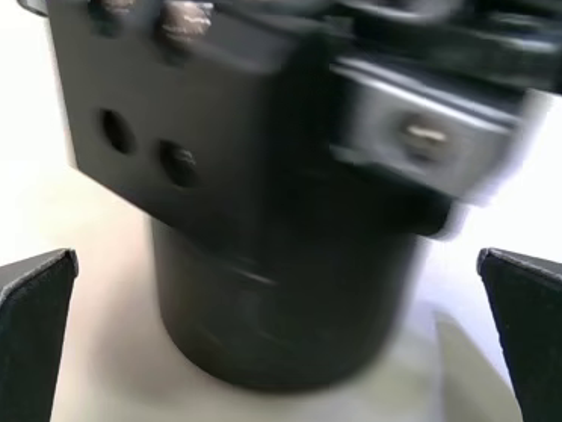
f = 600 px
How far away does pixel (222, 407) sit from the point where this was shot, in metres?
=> Estimated at 0.096 m.
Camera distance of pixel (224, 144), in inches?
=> Somewhere near 2.5 in.
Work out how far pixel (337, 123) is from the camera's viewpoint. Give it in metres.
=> Roughly 0.065 m from the viewpoint.
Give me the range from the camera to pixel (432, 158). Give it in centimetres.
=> Estimated at 6.2 cm.
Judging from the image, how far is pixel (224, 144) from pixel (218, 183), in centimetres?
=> My estimate is 0.5 cm.
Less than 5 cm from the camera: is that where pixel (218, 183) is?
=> no
